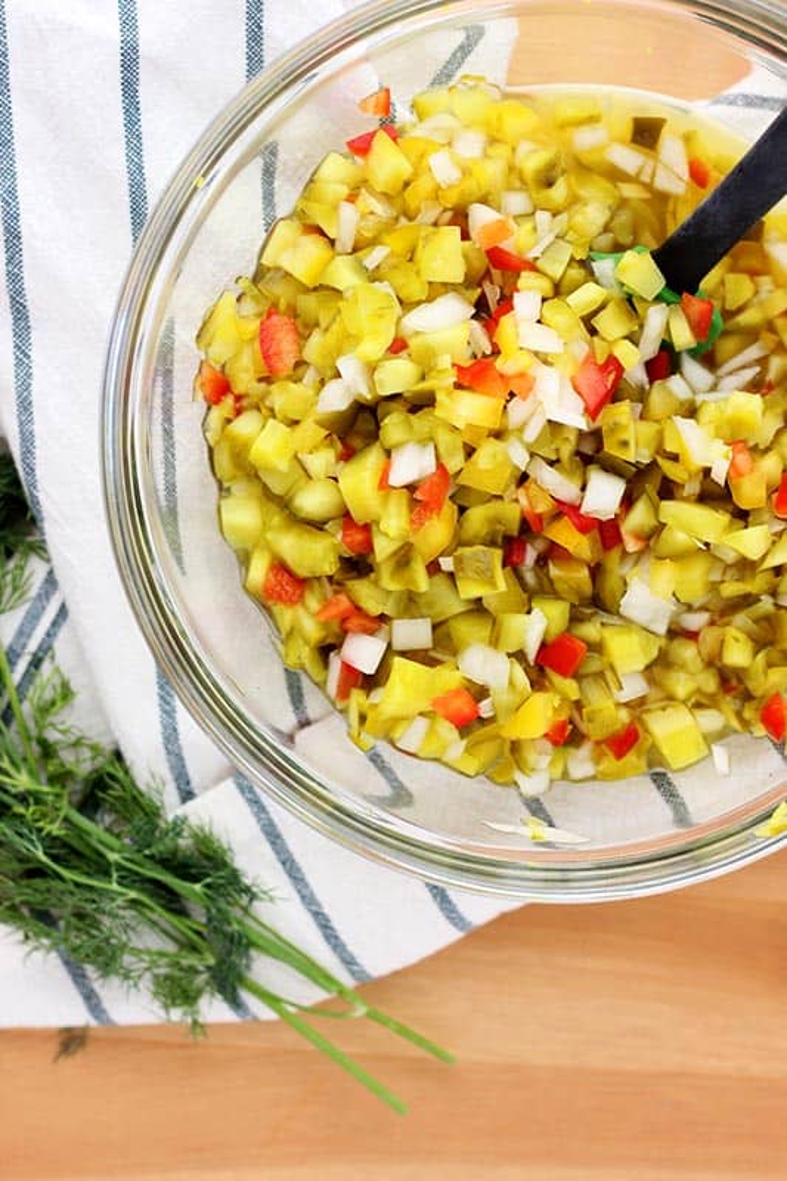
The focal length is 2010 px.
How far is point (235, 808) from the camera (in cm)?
48.7
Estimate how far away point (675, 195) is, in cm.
42.7
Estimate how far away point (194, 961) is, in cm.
48.6
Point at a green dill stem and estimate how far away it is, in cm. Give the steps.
Position in the image: (324, 1044)
Edge pixels: (244, 980), (405, 1110)
Apparent size = sqrt((405 - 244)^2 + (1110 - 980)^2) = 207 px
Physical size: about 5.1 cm
Distance = focal length * physical size / apparent size = 2010 * 5.1 / 207 = 49.5 cm
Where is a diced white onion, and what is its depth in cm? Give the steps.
Position in the image: (437, 315)
Edge pixels: (402, 325), (471, 304)
Apparent size = sqrt((471 - 402)^2 + (325 - 304)^2) = 72 px
Physical size: about 1.5 cm
Distance = focal length * physical size / apparent size = 2010 * 1.5 / 72 = 41.9 cm
